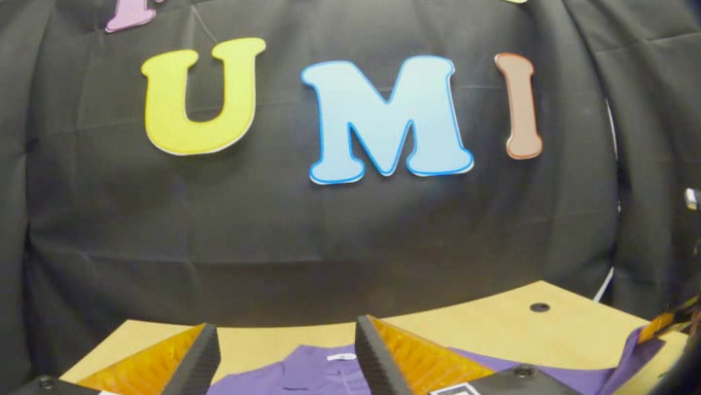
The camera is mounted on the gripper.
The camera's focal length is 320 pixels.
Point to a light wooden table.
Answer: (x=504, y=327)
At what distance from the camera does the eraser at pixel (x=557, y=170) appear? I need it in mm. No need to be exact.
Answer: I don't see an eraser.
